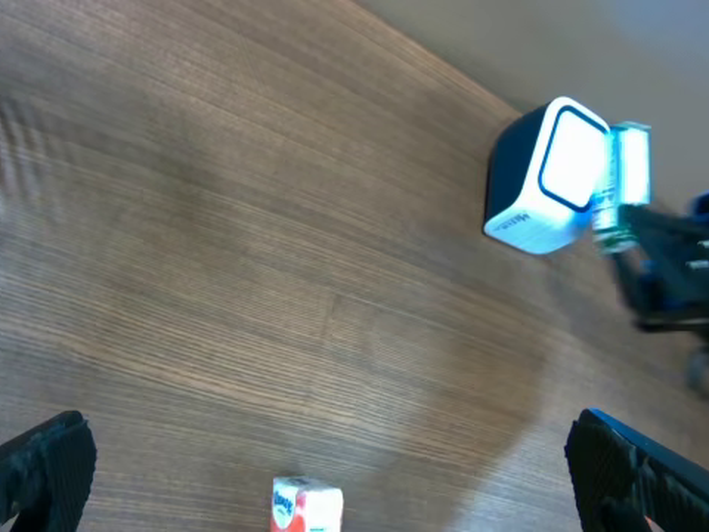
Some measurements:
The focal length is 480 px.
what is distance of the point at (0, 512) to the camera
Approx. 6.8 cm
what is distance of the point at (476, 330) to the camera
Approx. 43.8 cm
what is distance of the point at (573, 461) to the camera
Approx. 9.6 cm
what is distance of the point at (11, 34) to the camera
Approx. 29.8 cm
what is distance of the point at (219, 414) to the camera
Approx. 31.0 cm
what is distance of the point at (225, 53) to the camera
Approx. 37.3 cm
